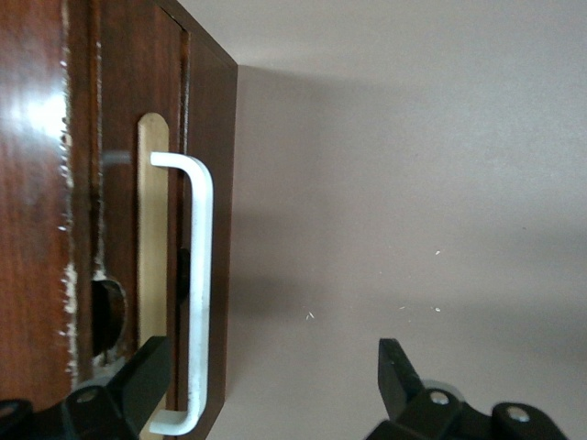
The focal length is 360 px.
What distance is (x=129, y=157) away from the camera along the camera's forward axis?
0.175m

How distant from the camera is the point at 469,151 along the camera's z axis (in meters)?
0.311

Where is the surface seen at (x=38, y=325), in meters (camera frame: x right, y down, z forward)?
(-0.108, 0.043, 0.148)

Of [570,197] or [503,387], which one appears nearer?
[570,197]

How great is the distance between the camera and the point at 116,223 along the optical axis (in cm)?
16.8

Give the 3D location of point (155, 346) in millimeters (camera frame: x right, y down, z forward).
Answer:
(-55, 48, 139)

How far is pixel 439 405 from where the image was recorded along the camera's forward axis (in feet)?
0.330

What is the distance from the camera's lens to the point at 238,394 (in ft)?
1.238

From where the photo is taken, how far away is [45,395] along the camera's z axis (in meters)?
0.153

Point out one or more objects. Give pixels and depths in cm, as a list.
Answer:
- white handle (197, 284): 19.5 cm

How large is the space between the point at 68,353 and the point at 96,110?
10.4 centimetres

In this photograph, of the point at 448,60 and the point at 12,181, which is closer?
the point at 12,181

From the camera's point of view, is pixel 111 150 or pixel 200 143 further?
pixel 200 143

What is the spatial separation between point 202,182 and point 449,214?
0.756ft

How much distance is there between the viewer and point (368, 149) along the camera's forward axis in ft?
1.066

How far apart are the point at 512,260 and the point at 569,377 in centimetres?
11.9

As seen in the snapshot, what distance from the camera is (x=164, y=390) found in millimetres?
146

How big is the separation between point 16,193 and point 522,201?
0.352 meters
